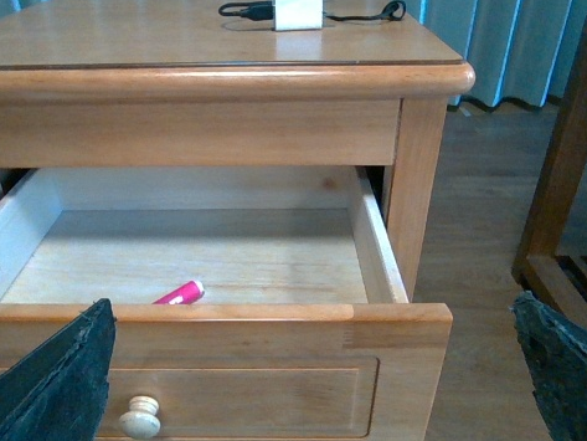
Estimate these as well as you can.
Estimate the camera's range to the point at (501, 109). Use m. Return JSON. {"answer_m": 1.613}
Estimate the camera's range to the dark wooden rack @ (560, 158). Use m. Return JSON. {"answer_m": 0.766}
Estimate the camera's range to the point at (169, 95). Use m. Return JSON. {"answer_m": 0.373}
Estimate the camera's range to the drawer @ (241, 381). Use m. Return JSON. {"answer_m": 0.301}
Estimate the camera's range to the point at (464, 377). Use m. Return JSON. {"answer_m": 0.738}
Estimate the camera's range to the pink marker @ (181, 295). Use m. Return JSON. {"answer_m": 0.418}
